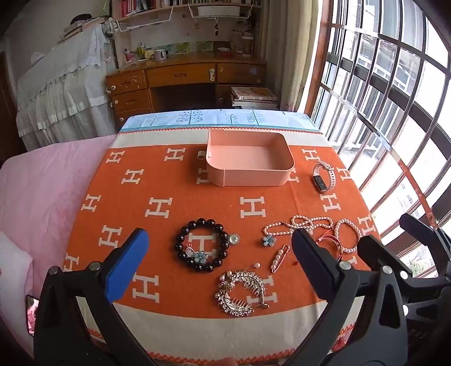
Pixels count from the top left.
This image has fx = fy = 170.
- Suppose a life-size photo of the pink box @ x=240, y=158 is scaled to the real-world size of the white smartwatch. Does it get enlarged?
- No
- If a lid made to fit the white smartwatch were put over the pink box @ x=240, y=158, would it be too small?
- Yes
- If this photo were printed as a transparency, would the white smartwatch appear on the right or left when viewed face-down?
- Left
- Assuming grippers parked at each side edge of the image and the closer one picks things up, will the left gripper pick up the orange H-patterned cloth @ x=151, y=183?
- Yes
